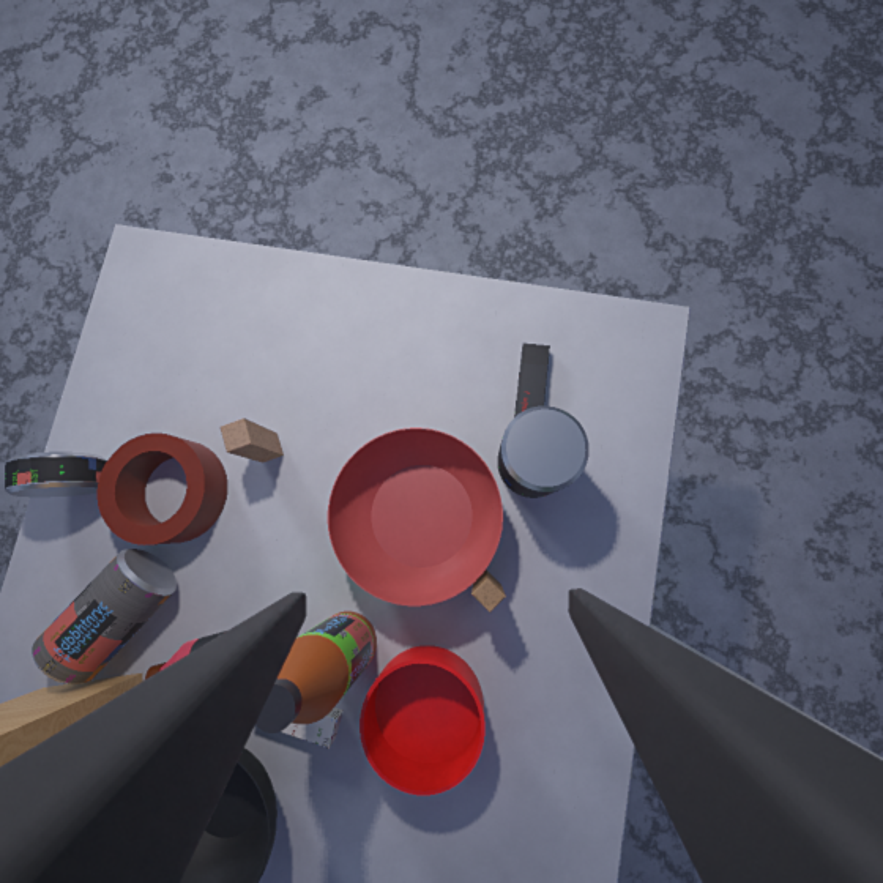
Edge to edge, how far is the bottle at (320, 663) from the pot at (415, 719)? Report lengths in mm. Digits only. 14
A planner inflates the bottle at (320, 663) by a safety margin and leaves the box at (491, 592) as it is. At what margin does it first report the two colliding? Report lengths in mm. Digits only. 112
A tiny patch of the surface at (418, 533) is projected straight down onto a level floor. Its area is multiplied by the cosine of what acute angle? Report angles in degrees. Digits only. 0
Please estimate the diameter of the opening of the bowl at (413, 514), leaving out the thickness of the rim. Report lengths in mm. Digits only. 162
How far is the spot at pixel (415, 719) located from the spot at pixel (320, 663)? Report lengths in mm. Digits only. 175
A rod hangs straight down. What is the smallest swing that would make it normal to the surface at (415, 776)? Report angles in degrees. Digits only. 90
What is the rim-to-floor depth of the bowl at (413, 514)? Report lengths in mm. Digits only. 61
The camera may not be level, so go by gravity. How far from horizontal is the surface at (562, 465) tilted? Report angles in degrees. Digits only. 0
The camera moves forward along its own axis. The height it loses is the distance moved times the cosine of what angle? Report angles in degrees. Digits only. 10
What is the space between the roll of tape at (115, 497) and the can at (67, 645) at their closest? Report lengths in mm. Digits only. 9
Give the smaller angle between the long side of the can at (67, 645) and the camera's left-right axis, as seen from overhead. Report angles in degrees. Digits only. 48
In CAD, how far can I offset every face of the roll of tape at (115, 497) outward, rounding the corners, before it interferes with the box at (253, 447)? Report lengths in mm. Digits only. 42
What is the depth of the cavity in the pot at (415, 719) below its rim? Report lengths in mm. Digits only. 51
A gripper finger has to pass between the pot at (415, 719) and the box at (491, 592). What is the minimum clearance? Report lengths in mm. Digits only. 63
